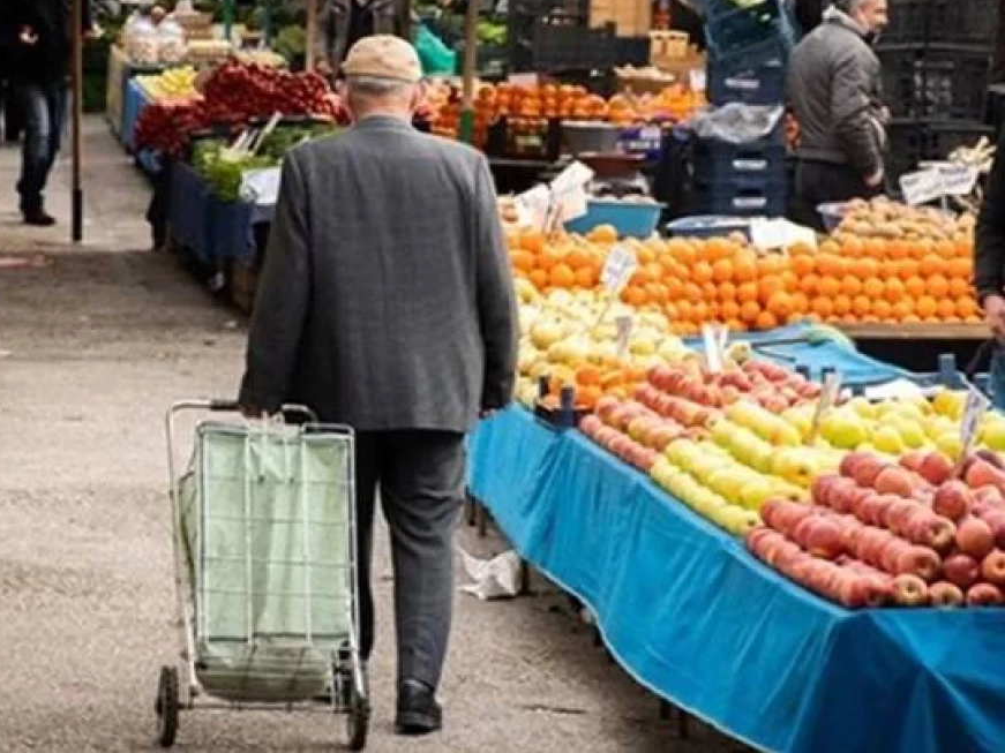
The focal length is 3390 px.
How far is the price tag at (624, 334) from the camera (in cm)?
1153.1
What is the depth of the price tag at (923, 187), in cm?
1525.0
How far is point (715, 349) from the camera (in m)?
10.97
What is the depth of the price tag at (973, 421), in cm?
818.8
